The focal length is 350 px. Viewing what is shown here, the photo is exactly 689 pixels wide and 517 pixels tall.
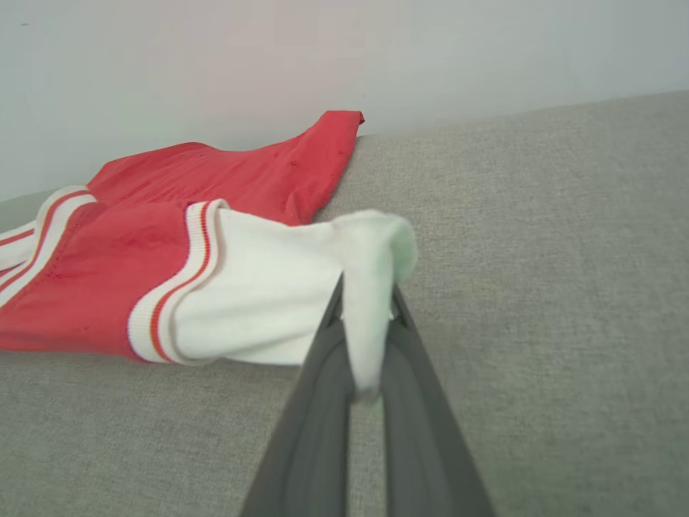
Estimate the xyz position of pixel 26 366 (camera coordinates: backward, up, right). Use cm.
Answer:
(-22.1, -6.8, -19.9)

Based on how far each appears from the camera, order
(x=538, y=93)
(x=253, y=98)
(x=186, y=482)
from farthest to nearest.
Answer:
(x=253, y=98) > (x=538, y=93) > (x=186, y=482)

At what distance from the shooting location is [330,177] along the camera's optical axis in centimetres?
25.6

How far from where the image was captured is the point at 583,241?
17.0cm

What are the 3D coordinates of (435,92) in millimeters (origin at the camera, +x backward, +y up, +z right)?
(-412, 200, 109)

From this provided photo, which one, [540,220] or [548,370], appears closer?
[548,370]

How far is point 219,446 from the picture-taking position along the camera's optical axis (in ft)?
0.51

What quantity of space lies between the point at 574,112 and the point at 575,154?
0.06m

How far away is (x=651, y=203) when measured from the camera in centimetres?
17.4

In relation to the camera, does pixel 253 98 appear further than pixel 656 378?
Yes

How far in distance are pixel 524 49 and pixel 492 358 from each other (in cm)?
36.5

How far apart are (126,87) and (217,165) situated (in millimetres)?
280

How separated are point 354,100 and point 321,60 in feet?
0.19

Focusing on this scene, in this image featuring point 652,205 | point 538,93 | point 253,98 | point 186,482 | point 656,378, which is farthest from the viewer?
point 253,98

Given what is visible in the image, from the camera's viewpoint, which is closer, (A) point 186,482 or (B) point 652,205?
(A) point 186,482

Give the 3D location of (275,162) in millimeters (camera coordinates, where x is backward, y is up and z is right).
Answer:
(-290, 79, -57)

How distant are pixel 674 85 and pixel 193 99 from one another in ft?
1.92

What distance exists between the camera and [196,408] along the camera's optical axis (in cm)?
17.0

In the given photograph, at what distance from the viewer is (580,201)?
187mm

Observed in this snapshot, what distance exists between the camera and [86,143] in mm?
574

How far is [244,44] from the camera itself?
41.1 centimetres

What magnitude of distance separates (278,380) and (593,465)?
5.10 inches

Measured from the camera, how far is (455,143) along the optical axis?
0.847ft
